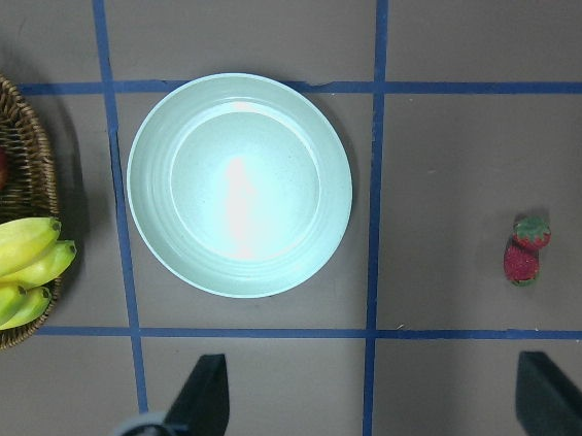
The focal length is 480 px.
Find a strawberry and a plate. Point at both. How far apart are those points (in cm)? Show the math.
Strawberry: at (531, 234), depth ≈ 43.2 cm
Plate: at (240, 175), depth ≈ 43.9 cm
Difference across the image ≈ 26.7 cm
Depth difference = 43.9 − 43.2 = 0.7 cm
Total distance = √(difference across the image² + depth difference²) = √(26.7² + 0.7²) = 26.7 cm
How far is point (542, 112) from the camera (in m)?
0.427
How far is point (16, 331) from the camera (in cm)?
44.9
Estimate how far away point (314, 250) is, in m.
0.449
